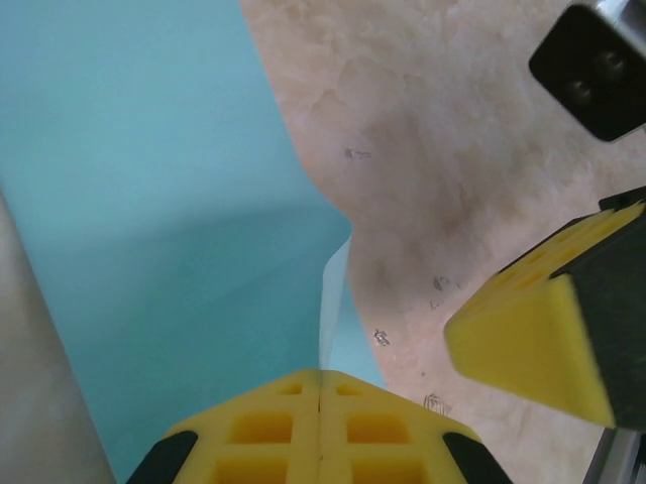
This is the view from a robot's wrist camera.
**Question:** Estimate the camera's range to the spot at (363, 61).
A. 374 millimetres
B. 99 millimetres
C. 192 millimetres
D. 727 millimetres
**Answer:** C.

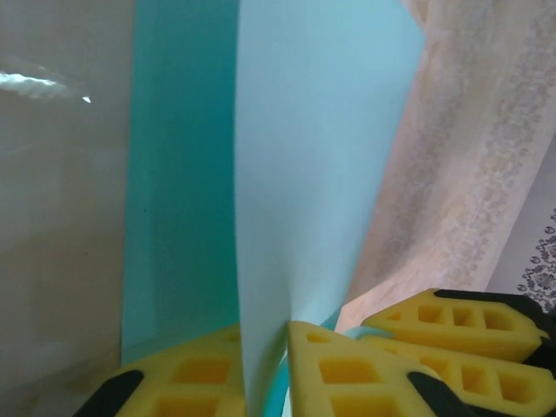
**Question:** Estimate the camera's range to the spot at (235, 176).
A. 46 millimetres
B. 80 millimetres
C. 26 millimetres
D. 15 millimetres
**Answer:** B.

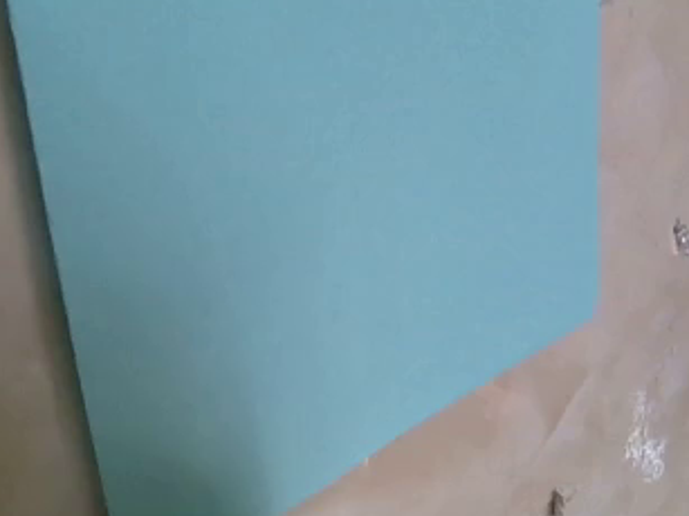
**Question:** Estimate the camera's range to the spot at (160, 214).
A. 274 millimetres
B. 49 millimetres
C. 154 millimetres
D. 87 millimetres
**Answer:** D.

